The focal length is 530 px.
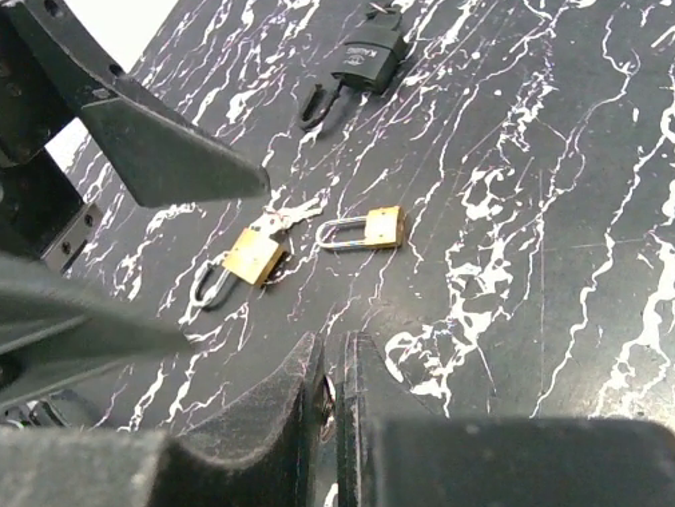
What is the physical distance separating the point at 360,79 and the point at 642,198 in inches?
9.97

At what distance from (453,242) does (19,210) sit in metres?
0.256

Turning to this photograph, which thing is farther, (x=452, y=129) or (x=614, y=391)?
(x=452, y=129)

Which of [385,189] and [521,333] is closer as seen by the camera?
[521,333]

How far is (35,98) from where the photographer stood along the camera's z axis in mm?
225

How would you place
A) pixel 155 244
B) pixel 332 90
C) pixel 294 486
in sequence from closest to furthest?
1. pixel 294 486
2. pixel 332 90
3. pixel 155 244

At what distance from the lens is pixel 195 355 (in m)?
0.443

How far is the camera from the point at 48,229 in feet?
0.789

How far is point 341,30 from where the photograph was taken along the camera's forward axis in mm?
538

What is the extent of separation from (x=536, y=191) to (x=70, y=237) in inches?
10.97

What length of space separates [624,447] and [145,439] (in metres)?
0.031

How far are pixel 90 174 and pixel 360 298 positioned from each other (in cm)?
44.9

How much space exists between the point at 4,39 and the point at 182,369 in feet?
0.958

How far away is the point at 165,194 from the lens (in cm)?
26.2

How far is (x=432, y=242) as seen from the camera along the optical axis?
37.4 cm

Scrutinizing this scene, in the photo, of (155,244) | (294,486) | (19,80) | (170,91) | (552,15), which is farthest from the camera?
(170,91)

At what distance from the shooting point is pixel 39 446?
33 mm

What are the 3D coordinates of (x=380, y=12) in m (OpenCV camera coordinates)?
(0.040, -0.220, 0.491)

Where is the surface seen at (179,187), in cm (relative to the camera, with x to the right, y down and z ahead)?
(-7.5, -3.1, 25.8)

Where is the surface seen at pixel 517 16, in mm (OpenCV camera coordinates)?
(147, -191, 428)

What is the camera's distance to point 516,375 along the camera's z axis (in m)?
0.303

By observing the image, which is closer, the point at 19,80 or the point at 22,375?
the point at 22,375

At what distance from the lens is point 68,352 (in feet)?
0.608
